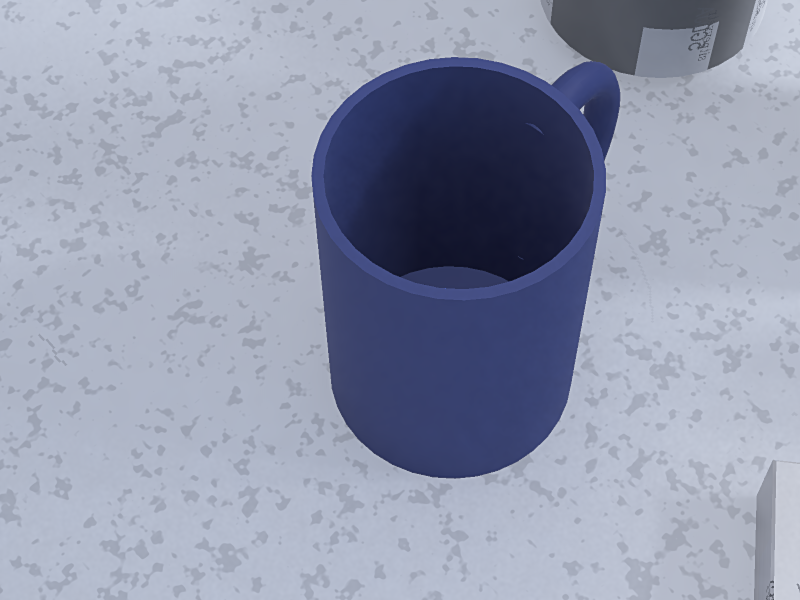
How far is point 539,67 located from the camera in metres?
0.54

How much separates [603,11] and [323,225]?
164 millimetres

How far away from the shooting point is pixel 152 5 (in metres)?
0.55

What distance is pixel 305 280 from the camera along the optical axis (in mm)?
497

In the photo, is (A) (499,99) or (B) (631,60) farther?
(B) (631,60)

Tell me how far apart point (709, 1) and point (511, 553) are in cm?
18.1

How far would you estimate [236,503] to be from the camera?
0.46 m

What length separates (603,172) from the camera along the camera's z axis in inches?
15.52

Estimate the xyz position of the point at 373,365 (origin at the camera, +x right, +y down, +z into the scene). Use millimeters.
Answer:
(-7, 17, 419)

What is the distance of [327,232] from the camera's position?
386 millimetres

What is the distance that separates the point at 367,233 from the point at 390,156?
3.1 cm

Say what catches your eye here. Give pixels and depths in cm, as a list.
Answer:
- mug (460,218): 47.1 cm

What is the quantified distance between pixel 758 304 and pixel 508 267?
0.08 meters

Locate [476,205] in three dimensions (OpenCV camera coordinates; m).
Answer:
(0.022, -0.027, 0.464)

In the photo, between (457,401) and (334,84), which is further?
(334,84)

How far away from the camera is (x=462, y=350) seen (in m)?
0.40

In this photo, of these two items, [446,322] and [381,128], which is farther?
[381,128]

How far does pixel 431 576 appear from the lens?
44.9 cm
